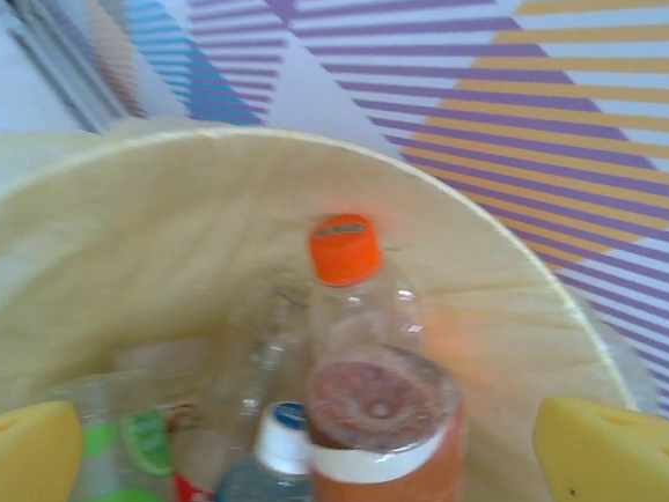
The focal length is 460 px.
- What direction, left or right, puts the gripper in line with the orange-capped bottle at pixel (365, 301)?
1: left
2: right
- 2
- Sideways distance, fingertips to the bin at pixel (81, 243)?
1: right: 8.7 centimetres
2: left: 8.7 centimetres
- 2
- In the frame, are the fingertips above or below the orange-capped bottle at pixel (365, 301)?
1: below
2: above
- 1
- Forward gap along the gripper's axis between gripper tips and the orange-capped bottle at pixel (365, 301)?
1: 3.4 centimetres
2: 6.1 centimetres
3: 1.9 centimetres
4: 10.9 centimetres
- 4
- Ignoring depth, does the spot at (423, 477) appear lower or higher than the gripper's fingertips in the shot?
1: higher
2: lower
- 2
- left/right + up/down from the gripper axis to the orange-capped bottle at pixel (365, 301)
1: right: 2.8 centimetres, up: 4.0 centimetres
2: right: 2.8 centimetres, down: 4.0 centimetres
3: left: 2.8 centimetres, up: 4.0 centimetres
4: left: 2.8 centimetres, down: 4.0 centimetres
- 2
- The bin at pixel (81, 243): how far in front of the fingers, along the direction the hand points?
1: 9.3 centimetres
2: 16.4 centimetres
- 1
